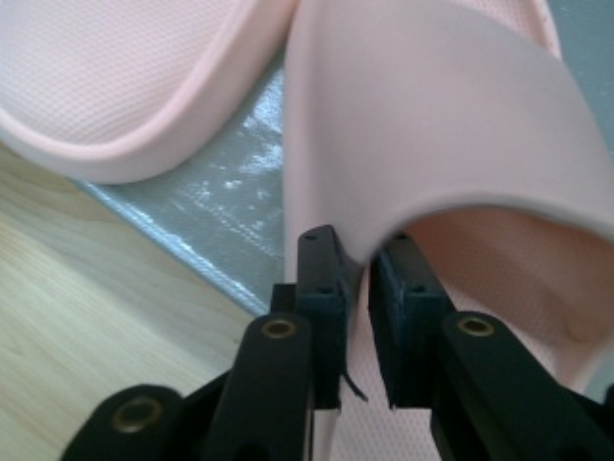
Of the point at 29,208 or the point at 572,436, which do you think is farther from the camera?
the point at 29,208

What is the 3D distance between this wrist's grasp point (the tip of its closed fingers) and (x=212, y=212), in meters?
0.071

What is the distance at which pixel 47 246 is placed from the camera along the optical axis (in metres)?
0.345

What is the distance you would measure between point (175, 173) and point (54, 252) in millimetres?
242

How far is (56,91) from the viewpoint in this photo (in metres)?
0.148

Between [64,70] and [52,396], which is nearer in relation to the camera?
[64,70]

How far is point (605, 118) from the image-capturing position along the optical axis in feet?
0.567

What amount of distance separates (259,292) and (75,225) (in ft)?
0.843

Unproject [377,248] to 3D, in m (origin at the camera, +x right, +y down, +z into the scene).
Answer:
(0.016, 0.004, 0.094)

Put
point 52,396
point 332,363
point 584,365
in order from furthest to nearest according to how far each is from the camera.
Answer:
1. point 52,396
2. point 584,365
3. point 332,363

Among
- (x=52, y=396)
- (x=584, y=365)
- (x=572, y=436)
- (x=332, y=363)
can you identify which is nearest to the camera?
(x=572, y=436)

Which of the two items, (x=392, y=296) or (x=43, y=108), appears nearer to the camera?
(x=392, y=296)

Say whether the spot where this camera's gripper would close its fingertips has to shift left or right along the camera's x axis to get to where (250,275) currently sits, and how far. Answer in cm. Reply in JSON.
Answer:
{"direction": "left", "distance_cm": 3.3}

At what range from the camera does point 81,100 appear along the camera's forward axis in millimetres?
147

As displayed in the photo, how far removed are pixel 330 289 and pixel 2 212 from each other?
0.371m

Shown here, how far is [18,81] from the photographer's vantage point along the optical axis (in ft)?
0.486

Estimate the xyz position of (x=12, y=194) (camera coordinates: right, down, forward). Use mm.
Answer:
(-243, -29, 348)

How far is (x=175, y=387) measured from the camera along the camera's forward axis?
33.6 cm

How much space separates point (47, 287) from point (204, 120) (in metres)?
0.268

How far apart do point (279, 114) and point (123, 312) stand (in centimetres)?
24.8

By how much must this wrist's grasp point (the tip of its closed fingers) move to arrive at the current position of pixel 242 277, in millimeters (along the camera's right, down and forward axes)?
(-36, 11, 47)

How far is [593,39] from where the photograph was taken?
17.6 centimetres

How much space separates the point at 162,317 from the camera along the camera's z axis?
34.1 cm

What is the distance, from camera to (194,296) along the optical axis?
343 millimetres

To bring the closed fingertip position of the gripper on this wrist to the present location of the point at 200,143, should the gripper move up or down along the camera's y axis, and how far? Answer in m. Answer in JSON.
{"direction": "up", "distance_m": 0.040}

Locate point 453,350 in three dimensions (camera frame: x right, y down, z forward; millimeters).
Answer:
(23, 19, 64)
